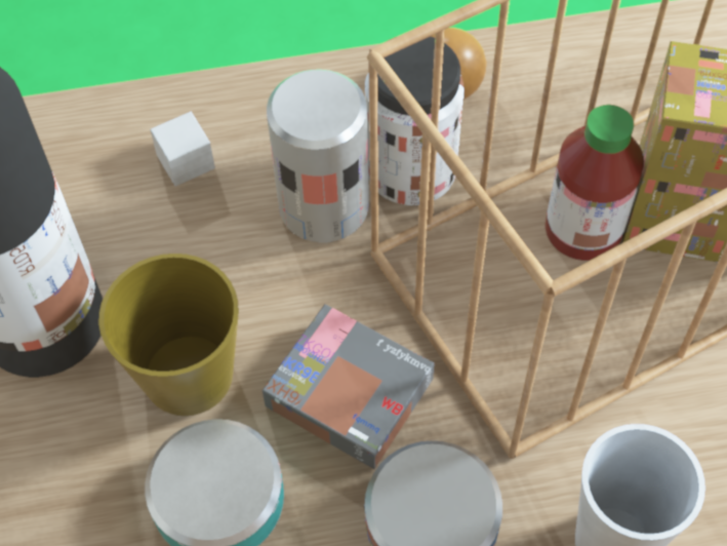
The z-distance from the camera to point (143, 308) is 32 inches.
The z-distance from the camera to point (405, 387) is 32 inches.
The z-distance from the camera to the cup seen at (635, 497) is 30 inches.
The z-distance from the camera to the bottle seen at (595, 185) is 32 inches.
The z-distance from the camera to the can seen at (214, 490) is 30 inches.
